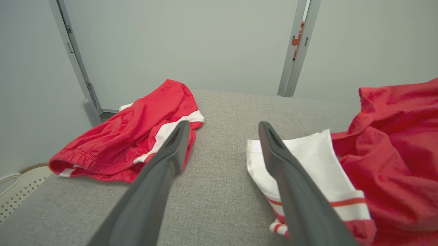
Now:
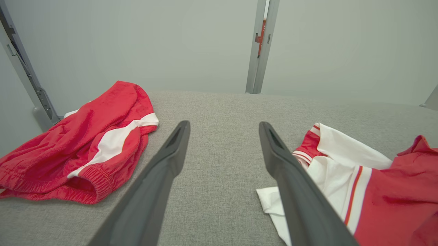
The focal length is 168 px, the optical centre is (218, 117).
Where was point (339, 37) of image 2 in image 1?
[384, 41]
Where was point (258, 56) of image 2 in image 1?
[293, 59]
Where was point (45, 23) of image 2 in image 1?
[96, 24]
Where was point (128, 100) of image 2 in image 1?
[176, 98]
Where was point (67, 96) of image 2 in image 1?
[111, 91]
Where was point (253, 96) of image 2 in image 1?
[290, 99]
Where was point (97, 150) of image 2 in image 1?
[155, 141]
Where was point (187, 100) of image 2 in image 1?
[226, 100]
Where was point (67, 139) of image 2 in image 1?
[130, 129]
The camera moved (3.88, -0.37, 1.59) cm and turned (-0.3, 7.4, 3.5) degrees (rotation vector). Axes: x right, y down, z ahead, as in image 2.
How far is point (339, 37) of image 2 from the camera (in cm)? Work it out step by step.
In image 1: (384, 41)
Lens distortion: too large to triangulate
Estimated depth ~ 67.4 cm
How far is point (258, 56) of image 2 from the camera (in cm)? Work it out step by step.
In image 1: (293, 59)
Lens distortion: small
Without the rotation = (293, 59) rotated by (0.3, -7.4, -3.5) degrees = (265, 57)
Parallax in x = 265 - 258 = 7 px, too small to triangulate
Estimated depth ~ 72.1 cm
